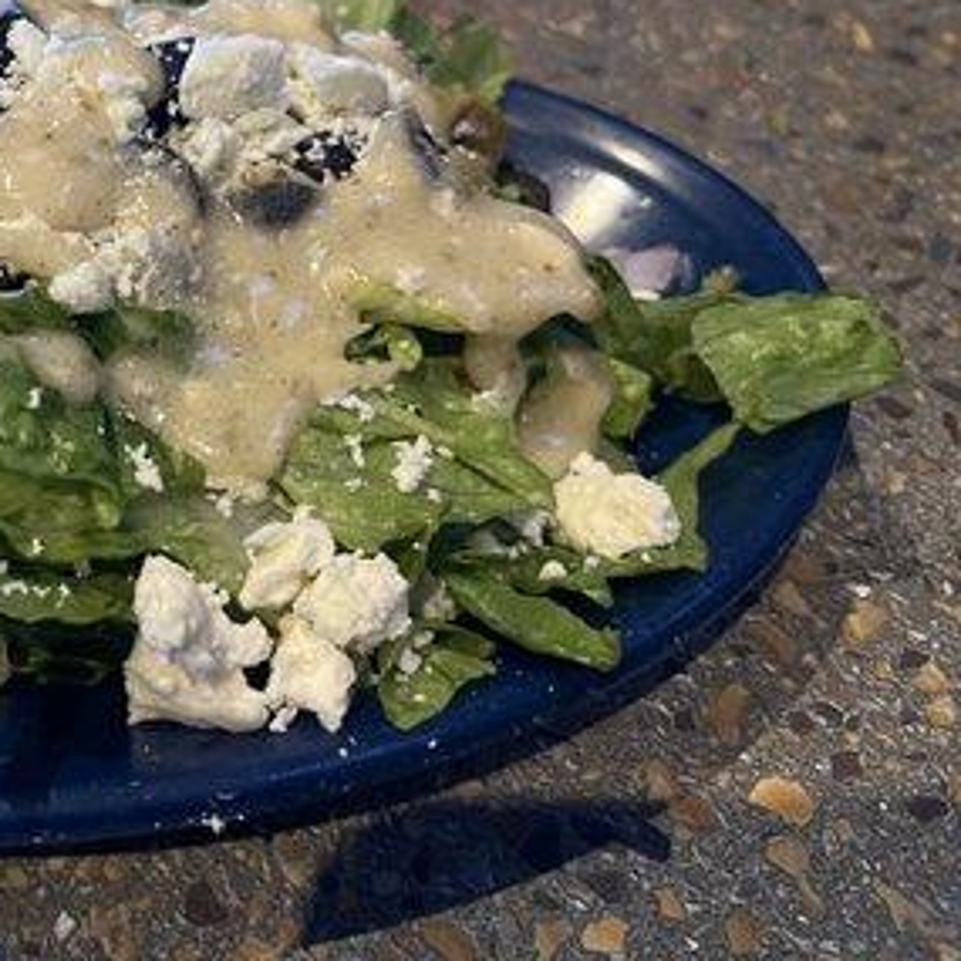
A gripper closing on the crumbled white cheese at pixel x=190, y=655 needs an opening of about 2.0 centimeters.
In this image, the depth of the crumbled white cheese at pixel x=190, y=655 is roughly 38.9 centimeters.
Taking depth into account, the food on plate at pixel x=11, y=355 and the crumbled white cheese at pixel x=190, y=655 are 5.0 centimeters apart.
